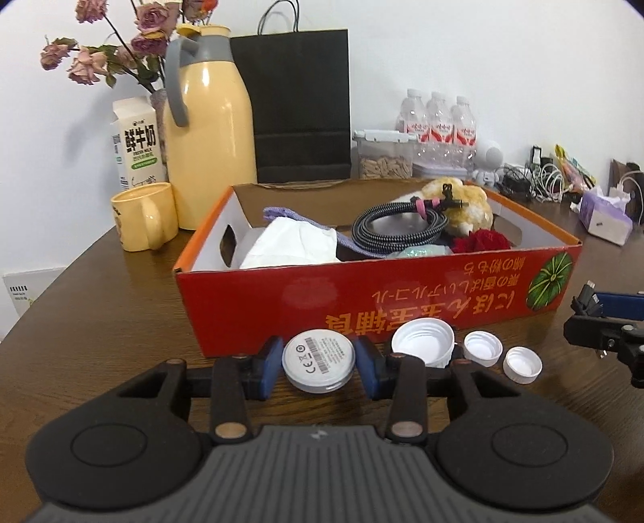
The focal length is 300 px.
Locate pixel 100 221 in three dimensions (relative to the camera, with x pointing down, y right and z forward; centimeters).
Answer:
(-12.5, -57.7, 62.7)

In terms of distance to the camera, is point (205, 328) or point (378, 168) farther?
point (378, 168)

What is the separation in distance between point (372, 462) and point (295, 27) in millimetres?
668

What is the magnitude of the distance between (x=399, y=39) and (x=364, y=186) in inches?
17.41

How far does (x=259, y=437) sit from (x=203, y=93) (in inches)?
16.21

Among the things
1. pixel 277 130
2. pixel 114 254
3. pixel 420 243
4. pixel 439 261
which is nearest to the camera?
pixel 439 261

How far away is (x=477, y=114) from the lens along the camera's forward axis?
60.2 centimetres

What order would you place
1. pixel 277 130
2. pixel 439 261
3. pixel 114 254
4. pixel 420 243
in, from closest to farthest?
pixel 439 261 → pixel 420 243 → pixel 114 254 → pixel 277 130

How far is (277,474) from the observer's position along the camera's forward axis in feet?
0.149

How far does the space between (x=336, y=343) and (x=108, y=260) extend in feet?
1.220

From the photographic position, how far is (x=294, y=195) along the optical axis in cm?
37.3

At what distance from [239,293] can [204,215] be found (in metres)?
0.280

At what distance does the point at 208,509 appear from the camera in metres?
0.035

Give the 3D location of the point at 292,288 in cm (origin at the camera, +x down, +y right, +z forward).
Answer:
(1.1, -1.6, 17.2)

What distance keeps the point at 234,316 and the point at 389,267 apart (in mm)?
98

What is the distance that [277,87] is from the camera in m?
0.464

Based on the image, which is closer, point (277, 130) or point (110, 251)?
point (110, 251)

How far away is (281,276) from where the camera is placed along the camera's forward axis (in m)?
0.167

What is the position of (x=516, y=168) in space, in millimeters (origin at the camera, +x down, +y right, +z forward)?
(-253, 493, 608)

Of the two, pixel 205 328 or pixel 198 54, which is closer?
pixel 205 328

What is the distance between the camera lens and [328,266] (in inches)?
6.56

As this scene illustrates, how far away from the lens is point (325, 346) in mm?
142

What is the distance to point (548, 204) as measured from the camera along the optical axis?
1.903 feet
